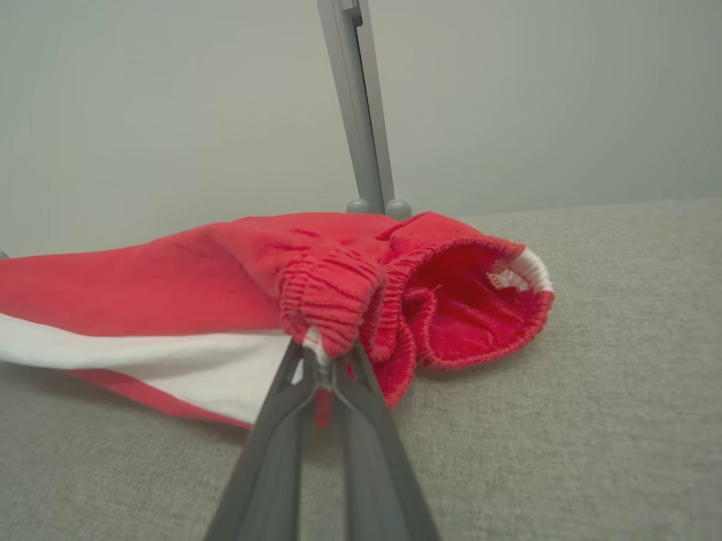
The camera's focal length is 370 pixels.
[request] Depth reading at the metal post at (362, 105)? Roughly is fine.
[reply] Roughly 539 millimetres.
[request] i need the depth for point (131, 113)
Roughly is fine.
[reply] 587 millimetres.
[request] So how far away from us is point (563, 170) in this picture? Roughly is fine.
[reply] About 533 millimetres from the camera.
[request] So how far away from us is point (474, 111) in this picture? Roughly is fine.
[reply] Depth: 505 millimetres.
